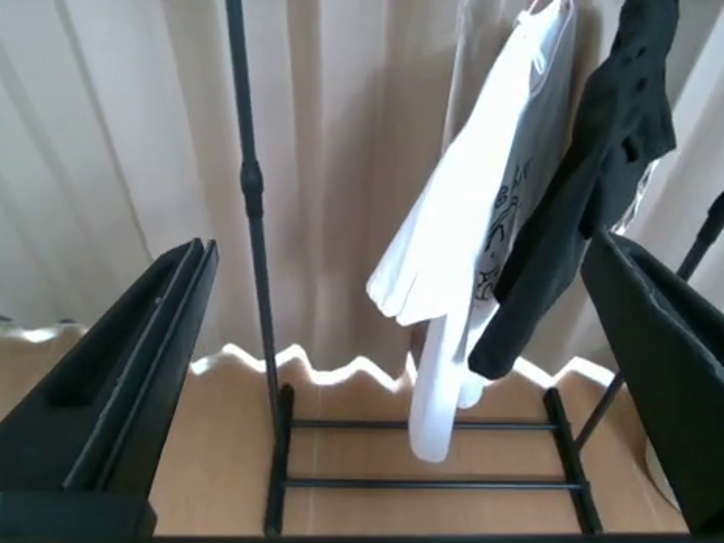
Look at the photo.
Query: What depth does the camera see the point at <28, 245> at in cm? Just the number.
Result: 112.1
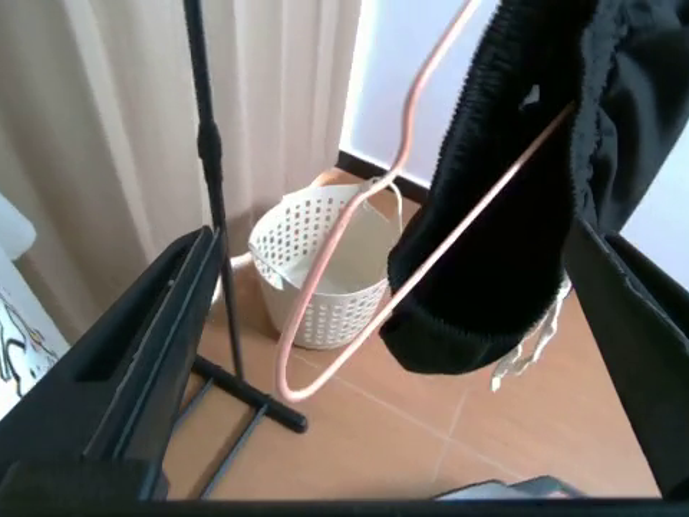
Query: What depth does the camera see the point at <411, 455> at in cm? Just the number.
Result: 122.3
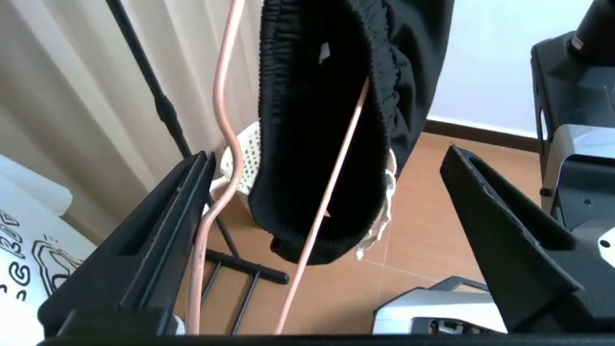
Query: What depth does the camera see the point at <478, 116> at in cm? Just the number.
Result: 150.4
